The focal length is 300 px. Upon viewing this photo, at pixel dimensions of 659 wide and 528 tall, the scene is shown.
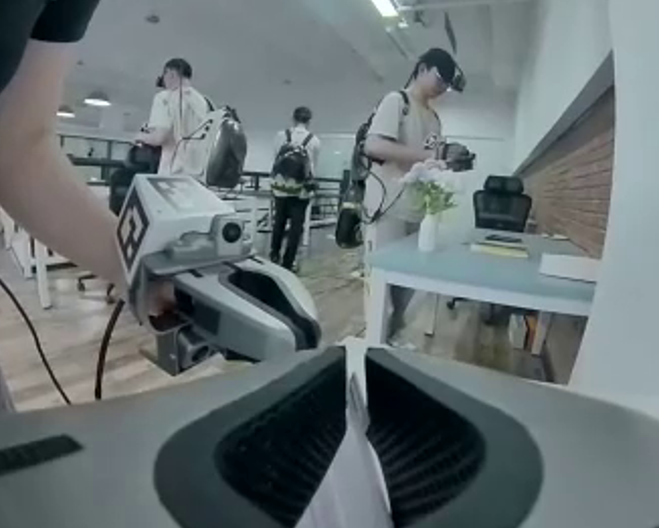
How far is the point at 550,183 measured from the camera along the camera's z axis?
1848 millimetres

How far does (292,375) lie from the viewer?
9.8cm

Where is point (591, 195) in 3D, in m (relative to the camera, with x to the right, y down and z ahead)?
(1.148, -0.261, 1.054)

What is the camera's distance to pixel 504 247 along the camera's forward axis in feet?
3.31

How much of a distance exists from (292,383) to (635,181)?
62.6cm

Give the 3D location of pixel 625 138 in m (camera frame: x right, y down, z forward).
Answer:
(0.565, -0.217, 0.400)

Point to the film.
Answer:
(340, 526)

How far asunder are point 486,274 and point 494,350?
128.8 centimetres

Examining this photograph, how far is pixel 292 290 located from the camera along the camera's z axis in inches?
9.04

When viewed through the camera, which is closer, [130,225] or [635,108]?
[130,225]

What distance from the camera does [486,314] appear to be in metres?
2.27

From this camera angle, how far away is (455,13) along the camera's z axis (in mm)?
2412

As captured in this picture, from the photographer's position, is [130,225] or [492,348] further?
[492,348]

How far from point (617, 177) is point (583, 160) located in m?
1.00

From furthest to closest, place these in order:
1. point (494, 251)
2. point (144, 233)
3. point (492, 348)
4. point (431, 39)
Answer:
point (431, 39), point (492, 348), point (494, 251), point (144, 233)

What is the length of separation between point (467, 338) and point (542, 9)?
94.43 inches

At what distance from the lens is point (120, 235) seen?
23.4cm

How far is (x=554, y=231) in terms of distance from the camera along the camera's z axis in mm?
1690
